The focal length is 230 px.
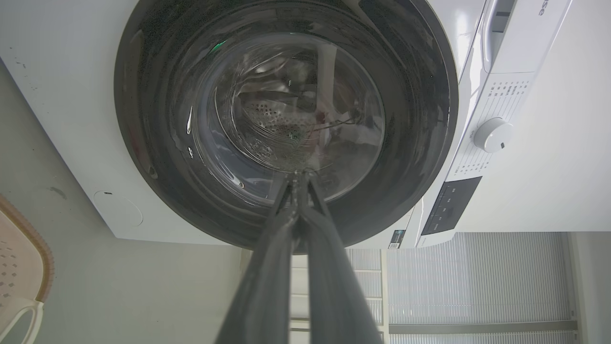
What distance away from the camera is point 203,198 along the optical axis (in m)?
0.433

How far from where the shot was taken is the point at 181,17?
11.52 inches

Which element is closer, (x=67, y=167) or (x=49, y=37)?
(x=49, y=37)

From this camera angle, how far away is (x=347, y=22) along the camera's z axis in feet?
0.957

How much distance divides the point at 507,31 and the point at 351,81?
0.222 metres

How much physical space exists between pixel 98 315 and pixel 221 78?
0.688 metres

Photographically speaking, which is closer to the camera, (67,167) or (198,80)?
(198,80)

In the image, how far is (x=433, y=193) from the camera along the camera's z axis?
1.475 ft

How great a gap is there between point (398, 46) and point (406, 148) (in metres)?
0.150

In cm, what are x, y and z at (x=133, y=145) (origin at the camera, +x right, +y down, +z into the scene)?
(-28.1, -3.2, 37.7)

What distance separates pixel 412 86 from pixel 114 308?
896 millimetres

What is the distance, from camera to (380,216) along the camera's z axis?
423 millimetres

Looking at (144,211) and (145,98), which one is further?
(144,211)

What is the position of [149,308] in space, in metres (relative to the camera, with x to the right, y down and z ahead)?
(-0.520, 0.479, 0.755)

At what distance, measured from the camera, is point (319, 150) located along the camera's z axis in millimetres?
454

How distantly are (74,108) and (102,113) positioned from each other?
5.8cm

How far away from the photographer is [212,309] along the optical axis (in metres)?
1.213

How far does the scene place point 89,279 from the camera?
54.9 centimetres

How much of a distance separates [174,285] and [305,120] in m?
0.883

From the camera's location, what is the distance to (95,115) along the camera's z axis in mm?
403

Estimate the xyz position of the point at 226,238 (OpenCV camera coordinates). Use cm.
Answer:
(-15.5, 14.4, 45.8)
